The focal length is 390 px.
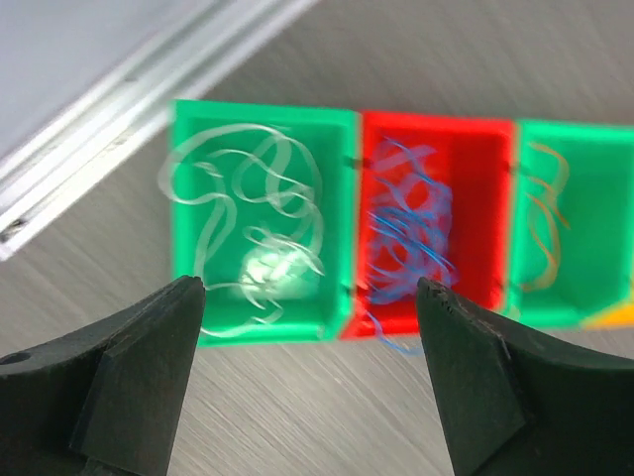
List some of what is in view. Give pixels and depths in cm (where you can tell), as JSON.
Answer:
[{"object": "green bin", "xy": [188, 192], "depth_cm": 24.7}, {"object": "yellow-orange cable", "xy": [546, 209]}, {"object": "red bin", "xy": [485, 159], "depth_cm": 30.2}]

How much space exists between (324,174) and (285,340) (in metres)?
0.139

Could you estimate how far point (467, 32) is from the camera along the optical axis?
1.141 ft

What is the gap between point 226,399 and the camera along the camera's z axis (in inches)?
13.72

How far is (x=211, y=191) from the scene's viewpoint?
12.48 inches

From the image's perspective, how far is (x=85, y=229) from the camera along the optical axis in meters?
0.309

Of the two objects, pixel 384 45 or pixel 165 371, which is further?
pixel 384 45

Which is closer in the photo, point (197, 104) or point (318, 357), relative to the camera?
point (197, 104)

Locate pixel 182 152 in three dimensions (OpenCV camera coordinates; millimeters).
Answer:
(-84, -55, 241)

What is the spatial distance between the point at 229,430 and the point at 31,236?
0.770 feet

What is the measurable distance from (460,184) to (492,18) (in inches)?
6.26

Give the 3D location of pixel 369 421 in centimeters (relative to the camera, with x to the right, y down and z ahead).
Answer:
(5.1, 17.8, 37.9)

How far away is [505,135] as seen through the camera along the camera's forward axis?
28.2 centimetres

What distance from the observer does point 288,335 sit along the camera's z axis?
0.311 metres

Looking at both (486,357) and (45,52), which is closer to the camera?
(486,357)

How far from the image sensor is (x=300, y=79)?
32.6cm

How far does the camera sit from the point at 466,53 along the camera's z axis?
35.0 cm

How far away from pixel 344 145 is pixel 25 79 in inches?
9.56
